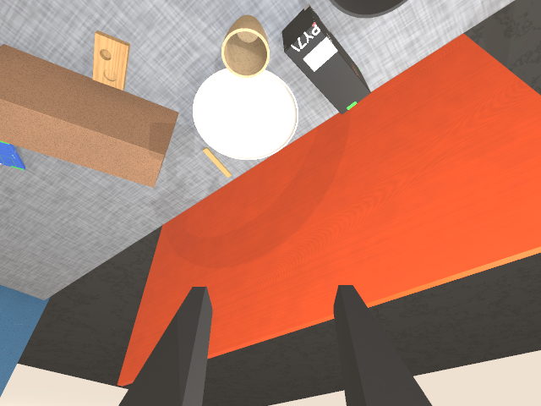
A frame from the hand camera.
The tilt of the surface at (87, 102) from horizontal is 90 deg.
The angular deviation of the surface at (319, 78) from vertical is 90 deg.
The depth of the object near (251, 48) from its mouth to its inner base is 0.08 meters.
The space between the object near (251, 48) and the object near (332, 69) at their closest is 0.02 meters.
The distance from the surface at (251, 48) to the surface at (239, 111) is 0.11 meters.
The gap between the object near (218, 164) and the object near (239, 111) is 0.02 meters.
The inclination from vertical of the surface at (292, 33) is 0 deg.
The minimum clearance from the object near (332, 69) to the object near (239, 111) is 0.04 meters.
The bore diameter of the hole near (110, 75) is 0.02 meters.
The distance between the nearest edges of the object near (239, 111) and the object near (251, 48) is 0.02 meters.
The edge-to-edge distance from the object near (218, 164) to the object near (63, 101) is 0.06 meters.
